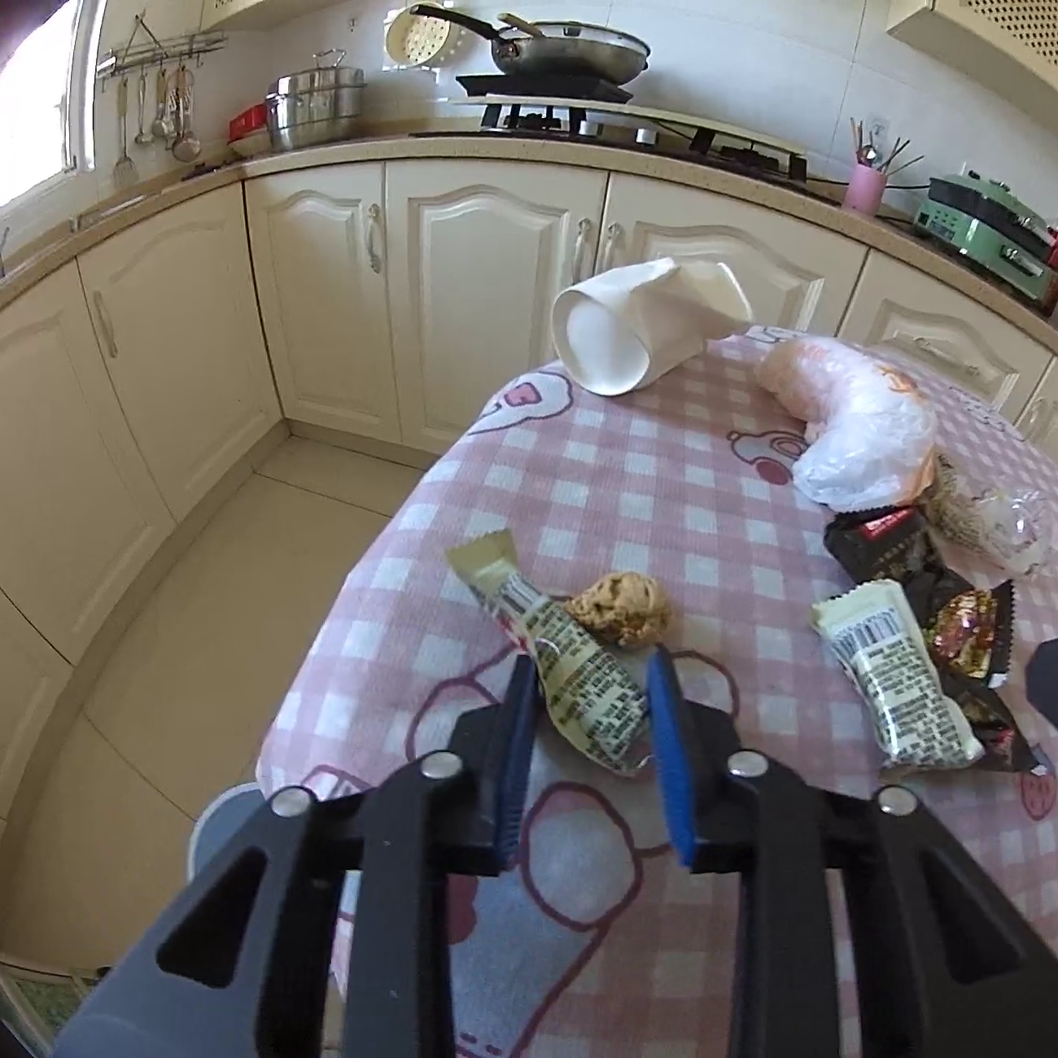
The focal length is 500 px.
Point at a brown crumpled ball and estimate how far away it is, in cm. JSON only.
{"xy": [622, 618], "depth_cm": 13.4}
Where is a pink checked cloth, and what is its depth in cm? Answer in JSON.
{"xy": [626, 488], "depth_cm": 18.7}
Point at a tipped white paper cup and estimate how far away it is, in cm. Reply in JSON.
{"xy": [626, 333], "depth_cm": 19.3}
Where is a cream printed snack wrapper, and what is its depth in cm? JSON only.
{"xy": [577, 684], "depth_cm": 12.2}
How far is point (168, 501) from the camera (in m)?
0.840
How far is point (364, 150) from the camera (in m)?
0.623
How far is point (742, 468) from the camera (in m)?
0.206
